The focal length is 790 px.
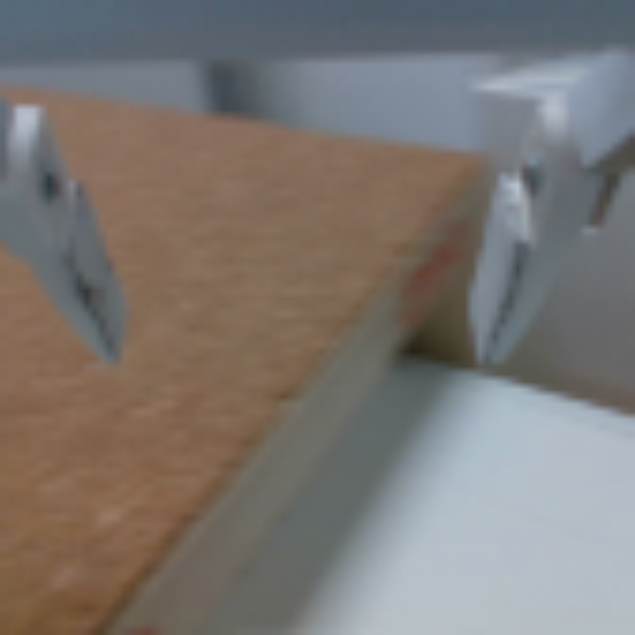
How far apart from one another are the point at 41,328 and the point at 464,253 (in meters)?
0.209

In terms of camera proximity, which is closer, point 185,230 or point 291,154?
point 185,230

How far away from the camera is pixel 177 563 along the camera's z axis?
0.799ft

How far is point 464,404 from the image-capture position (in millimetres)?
432

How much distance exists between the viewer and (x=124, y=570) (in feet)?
0.756

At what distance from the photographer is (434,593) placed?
1.113ft

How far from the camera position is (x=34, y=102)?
1.809 feet

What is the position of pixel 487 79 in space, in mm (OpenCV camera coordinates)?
(102, -150, 502)

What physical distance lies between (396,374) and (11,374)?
21.9cm

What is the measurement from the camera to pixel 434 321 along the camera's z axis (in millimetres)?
446

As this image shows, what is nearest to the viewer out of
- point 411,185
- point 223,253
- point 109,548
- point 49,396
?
point 109,548

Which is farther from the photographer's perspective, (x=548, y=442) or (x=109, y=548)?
(x=548, y=442)

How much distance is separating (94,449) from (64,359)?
0.185 ft

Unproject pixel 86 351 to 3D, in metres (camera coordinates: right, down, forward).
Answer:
(-0.095, 0.013, 0.317)

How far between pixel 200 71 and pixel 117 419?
41.0 cm

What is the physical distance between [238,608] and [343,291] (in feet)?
0.469

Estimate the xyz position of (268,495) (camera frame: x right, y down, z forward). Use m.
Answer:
(-0.020, 0.063, 0.284)

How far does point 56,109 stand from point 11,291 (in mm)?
224

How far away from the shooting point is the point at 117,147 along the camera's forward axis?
0.476m

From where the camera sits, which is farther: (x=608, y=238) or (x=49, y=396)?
(x=608, y=238)

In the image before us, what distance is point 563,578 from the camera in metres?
0.341

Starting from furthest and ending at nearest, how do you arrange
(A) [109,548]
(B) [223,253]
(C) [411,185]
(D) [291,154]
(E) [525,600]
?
(D) [291,154] → (C) [411,185] → (B) [223,253] → (E) [525,600] → (A) [109,548]

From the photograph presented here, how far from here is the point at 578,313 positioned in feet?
1.518
